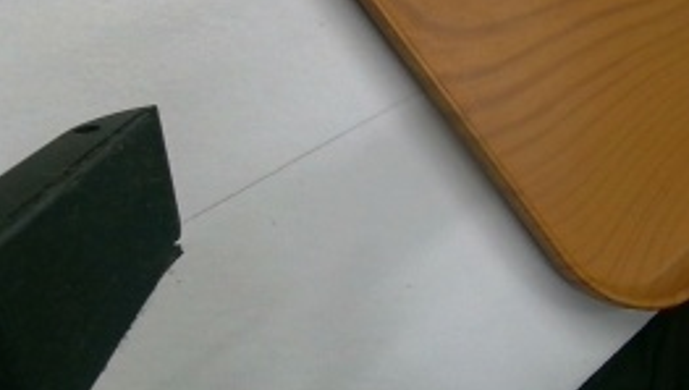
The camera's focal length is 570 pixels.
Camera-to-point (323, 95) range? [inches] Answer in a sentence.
Point (323, 95) sits 7.4 inches from the camera.
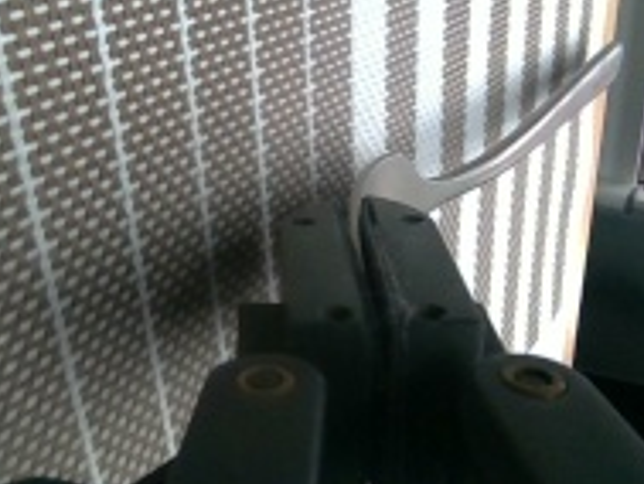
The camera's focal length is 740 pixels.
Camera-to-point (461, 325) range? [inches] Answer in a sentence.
Point (461, 325) sits 3.2 inches from the camera.
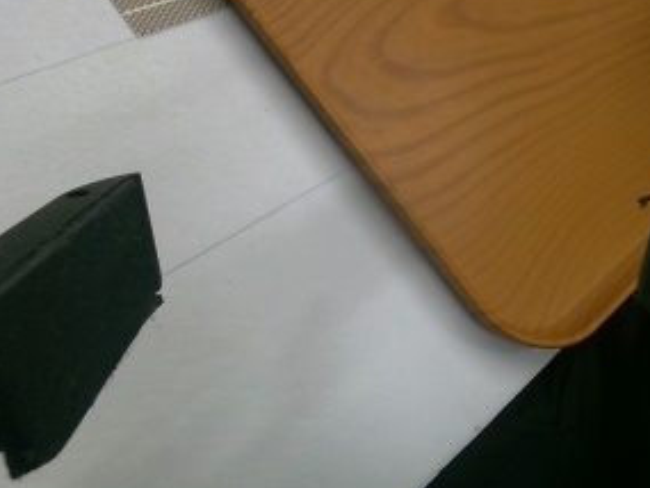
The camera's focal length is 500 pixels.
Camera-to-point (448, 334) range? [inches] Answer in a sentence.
Point (448, 334) sits 7.1 inches from the camera.
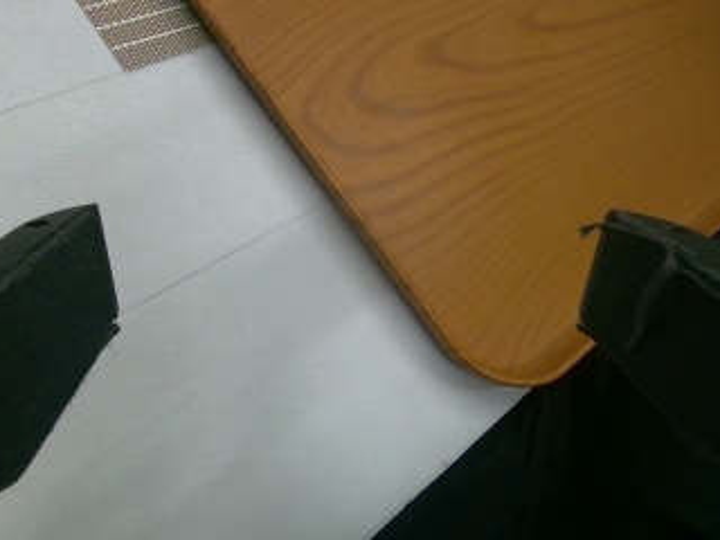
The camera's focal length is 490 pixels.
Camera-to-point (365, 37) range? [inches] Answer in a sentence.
Point (365, 37) sits 9.2 inches from the camera.
